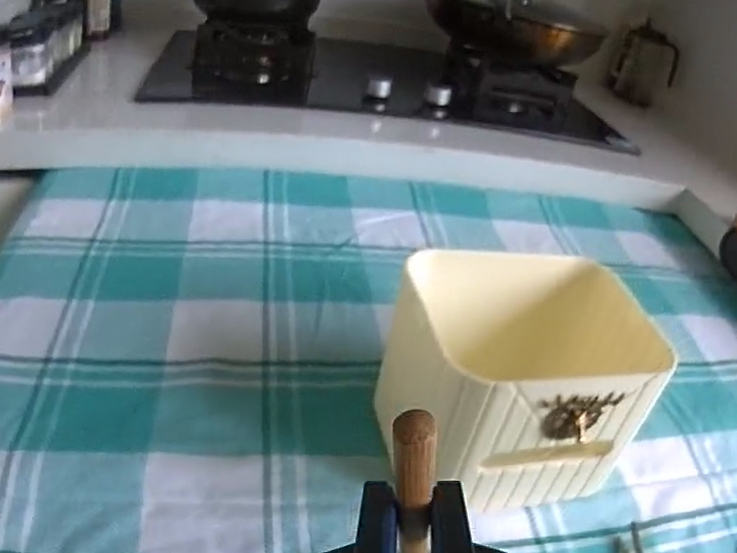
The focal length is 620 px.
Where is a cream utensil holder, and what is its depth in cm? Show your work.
Pixel: (525, 351)
Edges: (518, 506), (531, 255)
Apparent size = sqrt((531 - 518)^2 + (506 - 255)^2) = 251 px
True size: about 17.7 cm
Distance = focal length * true size / apparent size = 620 * 17.7 / 251 = 43.7 cm
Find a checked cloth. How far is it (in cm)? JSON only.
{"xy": [147, 432], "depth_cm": 39.9}
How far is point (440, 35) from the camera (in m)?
1.190
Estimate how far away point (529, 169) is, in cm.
78.3
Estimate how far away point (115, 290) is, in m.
0.506
